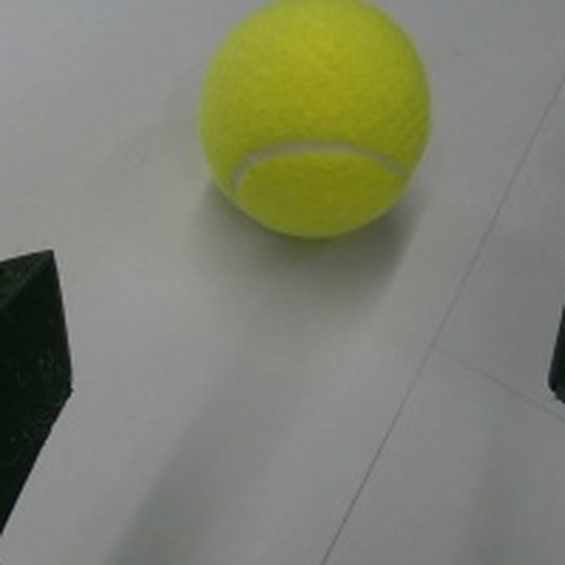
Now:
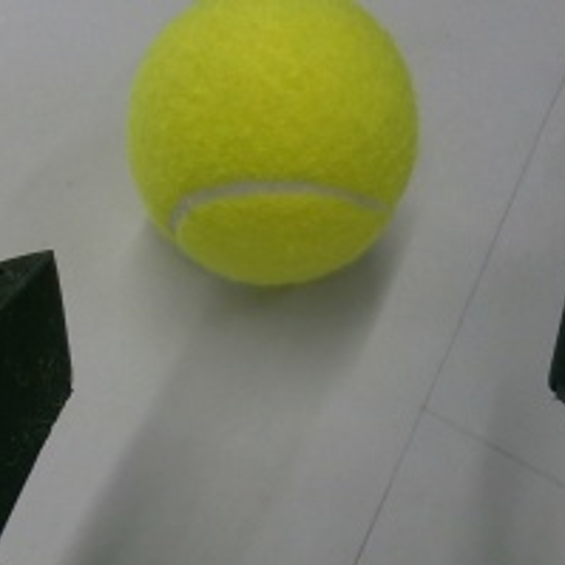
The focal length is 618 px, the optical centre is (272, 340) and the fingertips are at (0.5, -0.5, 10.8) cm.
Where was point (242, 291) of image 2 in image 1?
[284, 247]
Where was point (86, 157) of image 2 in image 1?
[155, 141]
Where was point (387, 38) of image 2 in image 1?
[407, 38]
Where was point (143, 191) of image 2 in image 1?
[210, 156]
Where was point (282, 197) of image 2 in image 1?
[324, 154]
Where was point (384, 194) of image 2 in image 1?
[403, 158]
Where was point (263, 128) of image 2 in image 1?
[311, 99]
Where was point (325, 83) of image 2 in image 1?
[359, 68]
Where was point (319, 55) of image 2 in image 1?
[355, 46]
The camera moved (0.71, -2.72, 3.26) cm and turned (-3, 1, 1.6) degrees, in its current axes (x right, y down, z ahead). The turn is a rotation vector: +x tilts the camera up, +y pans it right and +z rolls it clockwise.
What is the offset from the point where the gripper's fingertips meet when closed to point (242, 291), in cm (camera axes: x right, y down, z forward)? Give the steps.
Same point in image 1: (284, 247)
Lens distortion: small
Corrected for the turn = (284, 247) rotated by (3, -1, -1.6) degrees = (270, 213)
Shift in y = 213 − 291 = -78 px
Pixels from centre = 213 − 340 = -127 px
Depth = (focal length × move down − pixels from centre × move ahead) / shift = (618 × (-2.72) − (-127) × 3.26) / (-78) = (-1680.96 − (-414.02)) / (-78) = -1266.94 / (-78) = 16.2 cm
Right of the camera = (x − centre x) × depth / focal length = (242 − 272) × 16.2 / 618 = -0.8 cm
Down from the camera = (y − centre y) × depth / focal length = (291 − 340) × 16.2 / 618 = -1.3 cm
From the fingertips = (right, down, depth) − fingertips = (-0.8, -1.3, 16.2) − (0.5, -0.5, 10.8) = (-1.3, -0.8, 5.4) cm
Between the fingers? no
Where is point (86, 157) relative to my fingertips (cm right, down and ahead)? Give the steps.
Same point in image 1: (155, 141)
Lens distortion: small
Corrected for the turn = (155, 141) rotated by (3, -1, -1.6) degrees = (135, 107)
Shift in y = 107 − 157 = -50 px
Pixels from centre = 107 − 340 = -233 px
Depth = (focal length × move down − pixels from centre × move ahead) / shift = (618 × (-2.72) − (-233) × 3.26) / (-50) = (-1680.96 − (-759.58)) / (-50) = -921.38 / (-50) = 18.4 cm
Right of the camera = (x − centre x) × depth / focal length = (86 − 272) × 18.4 / 618 = -5.5 cm
Down from the camera = (y − centre y) × depth / focal length = (157 − 340) × 18.4 / 618 = -5.4 cm
From the fingertips = (right, down, depth) − fingertips = (-5.5, -5.4, 18.4) − (0.5, -0.5, 10.8) = (-6.0, -4.9, 7.6) cm
Between the fingers? no
